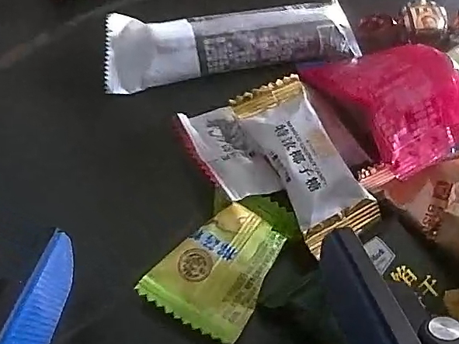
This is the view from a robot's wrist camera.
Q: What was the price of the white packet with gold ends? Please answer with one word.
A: Unknown
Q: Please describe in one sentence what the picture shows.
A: The picture shows several wrapped sweets or snacks in white, gold, green and pink packaging on a dark surface, with parts of a gripper at the lower edge.
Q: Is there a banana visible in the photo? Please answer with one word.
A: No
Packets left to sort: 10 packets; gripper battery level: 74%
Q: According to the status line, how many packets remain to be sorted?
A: There are 10 packets left to sort.
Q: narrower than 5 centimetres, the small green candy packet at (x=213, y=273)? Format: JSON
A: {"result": true}
